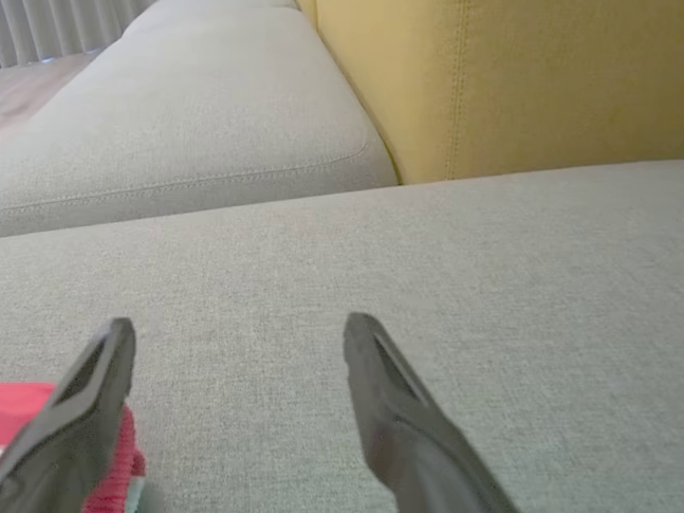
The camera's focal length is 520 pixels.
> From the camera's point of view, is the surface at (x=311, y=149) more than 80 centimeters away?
No.
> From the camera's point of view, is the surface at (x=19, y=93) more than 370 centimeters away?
No.
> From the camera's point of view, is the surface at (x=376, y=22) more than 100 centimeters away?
No.
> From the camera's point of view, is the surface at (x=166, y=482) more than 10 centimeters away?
Yes.
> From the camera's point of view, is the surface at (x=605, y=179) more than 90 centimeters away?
No.
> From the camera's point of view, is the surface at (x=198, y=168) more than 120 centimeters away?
No.
